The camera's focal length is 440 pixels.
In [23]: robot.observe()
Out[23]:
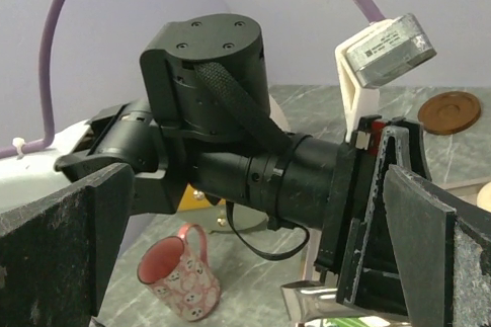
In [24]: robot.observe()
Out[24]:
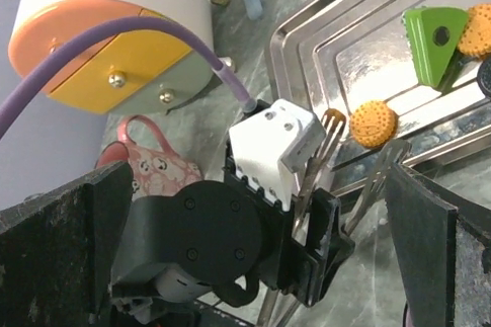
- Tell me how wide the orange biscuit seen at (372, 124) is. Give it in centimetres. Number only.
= 4.8
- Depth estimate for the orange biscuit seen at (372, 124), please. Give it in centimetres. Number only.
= 43.6
